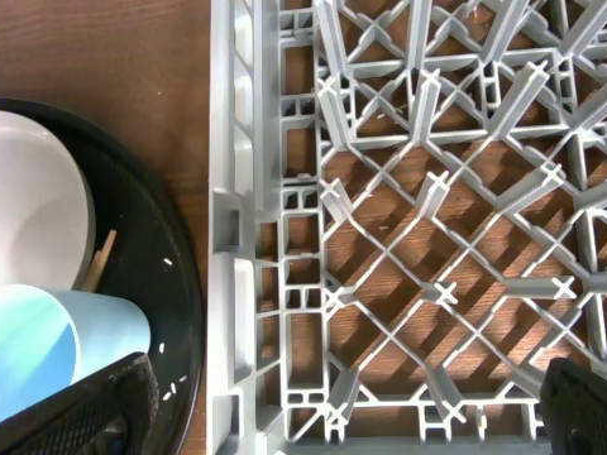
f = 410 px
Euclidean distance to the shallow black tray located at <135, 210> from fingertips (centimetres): 27.7
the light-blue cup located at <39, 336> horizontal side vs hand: left
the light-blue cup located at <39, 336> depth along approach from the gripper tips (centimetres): 14.3
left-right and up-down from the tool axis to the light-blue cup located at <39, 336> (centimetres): left: 20.6, down: 10.9
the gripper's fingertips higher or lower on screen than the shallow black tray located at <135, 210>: lower
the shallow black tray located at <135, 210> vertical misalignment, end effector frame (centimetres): down: 4.8
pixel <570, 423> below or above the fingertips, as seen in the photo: below
